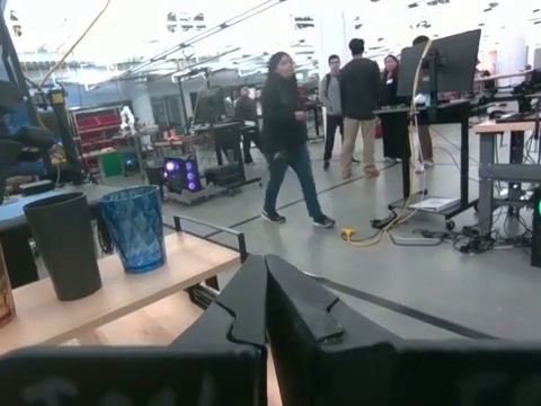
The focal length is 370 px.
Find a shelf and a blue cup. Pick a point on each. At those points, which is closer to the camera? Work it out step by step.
Shelf: at (91, 305), depth ≈ 45.9 cm
Blue cup: at (133, 227), depth ≈ 51.8 cm
Depths: 45.9 < 51.8
Answer: shelf
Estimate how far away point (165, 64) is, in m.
5.280
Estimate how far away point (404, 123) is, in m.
3.297
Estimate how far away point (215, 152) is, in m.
5.346
